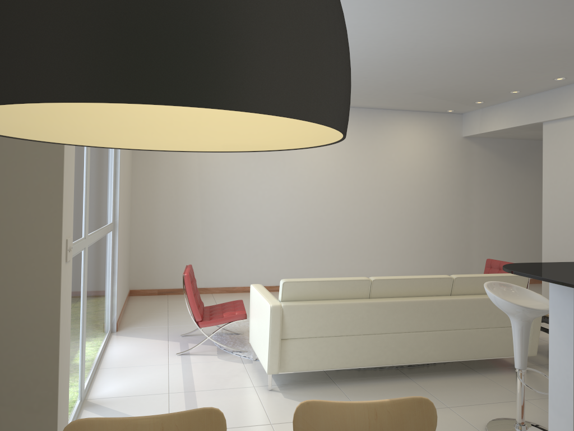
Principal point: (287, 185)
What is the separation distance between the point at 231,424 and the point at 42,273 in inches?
77.5

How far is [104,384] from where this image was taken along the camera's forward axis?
164 inches

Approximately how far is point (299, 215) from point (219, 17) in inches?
314

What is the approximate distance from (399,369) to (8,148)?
3871 millimetres

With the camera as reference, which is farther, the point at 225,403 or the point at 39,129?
the point at 225,403

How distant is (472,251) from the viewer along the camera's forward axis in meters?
9.25

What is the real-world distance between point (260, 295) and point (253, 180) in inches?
161

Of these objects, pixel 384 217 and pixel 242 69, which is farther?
pixel 384 217

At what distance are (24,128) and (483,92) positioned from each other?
24.4 ft

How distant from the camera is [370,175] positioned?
8.79 m

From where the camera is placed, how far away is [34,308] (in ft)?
7.08

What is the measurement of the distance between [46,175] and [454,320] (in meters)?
3.58

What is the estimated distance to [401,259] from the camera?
8905 mm

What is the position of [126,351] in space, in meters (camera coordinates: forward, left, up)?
(5.08, 1.64, -1.69)

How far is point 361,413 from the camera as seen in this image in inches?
70.2

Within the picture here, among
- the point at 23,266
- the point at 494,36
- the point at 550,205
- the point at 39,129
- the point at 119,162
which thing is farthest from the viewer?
the point at 550,205

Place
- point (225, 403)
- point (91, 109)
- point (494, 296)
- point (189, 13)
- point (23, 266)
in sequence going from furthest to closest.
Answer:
1. point (225, 403)
2. point (494, 296)
3. point (23, 266)
4. point (91, 109)
5. point (189, 13)

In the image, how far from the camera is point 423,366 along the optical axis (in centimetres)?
476

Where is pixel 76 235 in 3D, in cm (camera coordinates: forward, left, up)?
(344, 146, -35)

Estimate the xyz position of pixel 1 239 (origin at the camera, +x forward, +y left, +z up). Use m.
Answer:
(2.13, 1.23, -0.23)

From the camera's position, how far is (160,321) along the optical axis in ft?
20.6

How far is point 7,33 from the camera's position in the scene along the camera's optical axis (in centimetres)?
52

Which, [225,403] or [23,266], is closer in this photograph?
[23,266]
